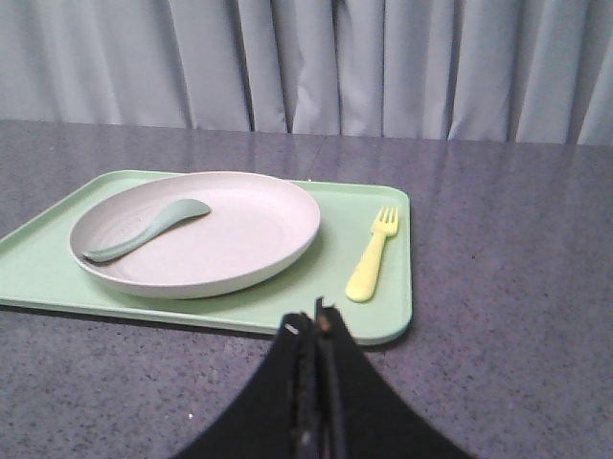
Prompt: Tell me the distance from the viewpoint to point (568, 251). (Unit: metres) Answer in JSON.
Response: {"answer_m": 0.440}

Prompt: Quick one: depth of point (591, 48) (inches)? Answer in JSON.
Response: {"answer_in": 26.0}

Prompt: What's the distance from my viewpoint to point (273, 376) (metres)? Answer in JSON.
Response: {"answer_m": 0.083}

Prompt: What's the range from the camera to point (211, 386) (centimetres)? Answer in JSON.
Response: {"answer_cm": 30.2}

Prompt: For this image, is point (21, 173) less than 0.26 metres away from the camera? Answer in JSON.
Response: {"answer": false}

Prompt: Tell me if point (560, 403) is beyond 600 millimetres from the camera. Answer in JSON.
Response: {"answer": false}

